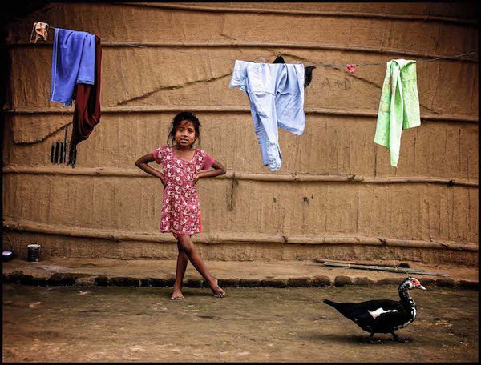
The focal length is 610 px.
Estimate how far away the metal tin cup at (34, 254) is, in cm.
676.2
